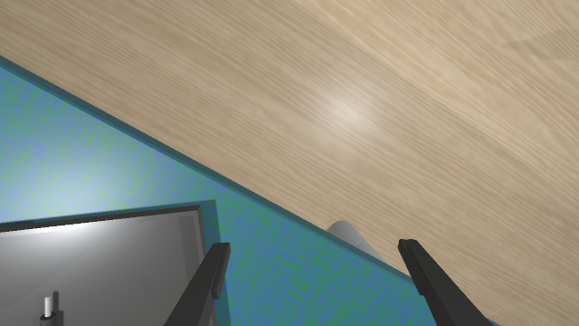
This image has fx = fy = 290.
1. Going by depth from the camera, is the spot at <73, 305> the nearer one relative to the spot at <418, 190>?
Yes
2. Quick one: depth of the plug near <48, 314>? Reply in plain English.
I'd estimate 0.237 meters.
3. Give me the difference in range between the spot at <326, 155> and the tray near <100, 268>, the first being farther. Reply in plain English.
By about 0.665 meters.
4. For this image, determine the depth of the spot at <345, 86>. Reply in plain English.
0.884 meters from the camera.
5. How far off is the tray near <100, 268> from the plug near <48, 314>? Reply in plain English.
Around 0.054 meters.
6. Judge whether the spot at <61, 294> lies more than 0.1 meters away from the camera.
Yes
7. What's the depth to the spot at <357, 167>? Reply in plain English.
I'd estimate 0.928 meters.
